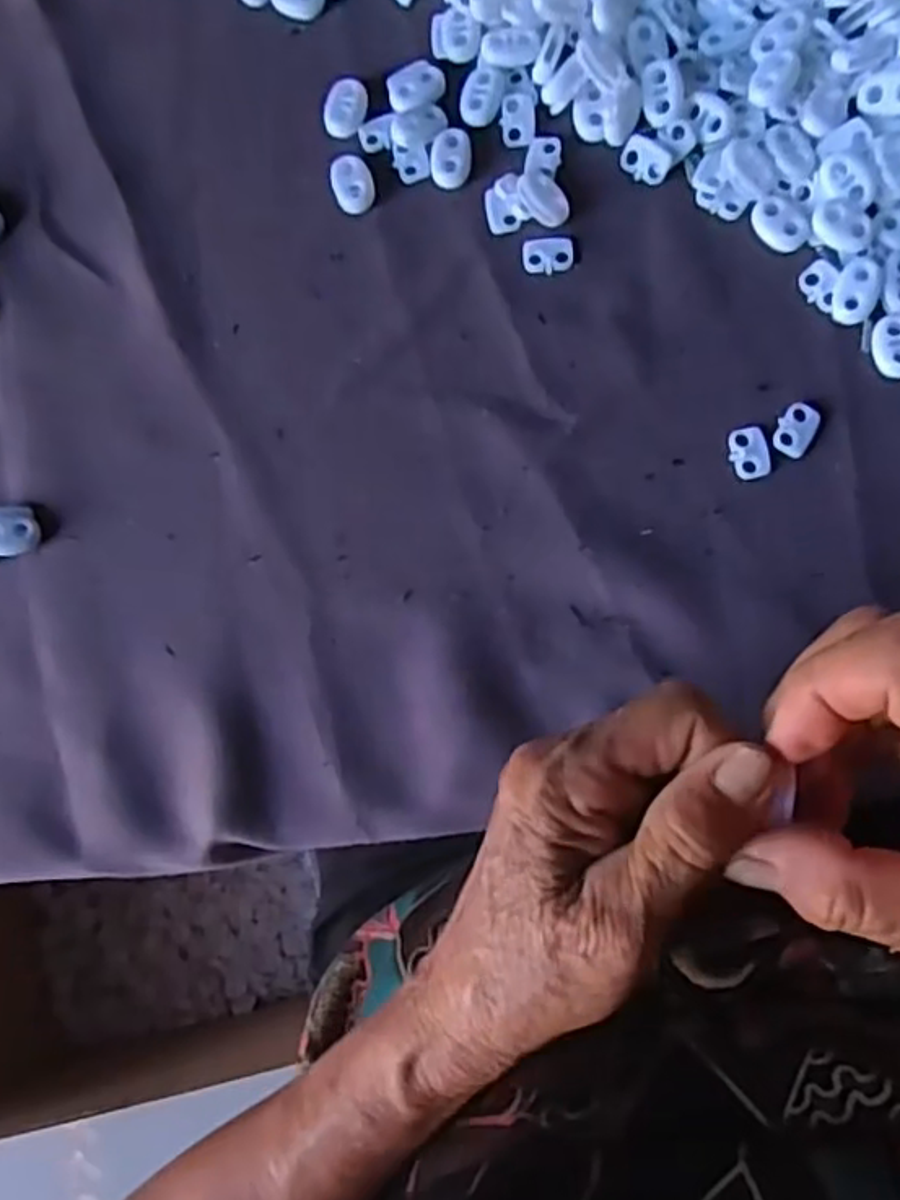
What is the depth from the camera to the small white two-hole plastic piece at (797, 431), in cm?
33.2
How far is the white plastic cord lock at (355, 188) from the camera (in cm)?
35.7
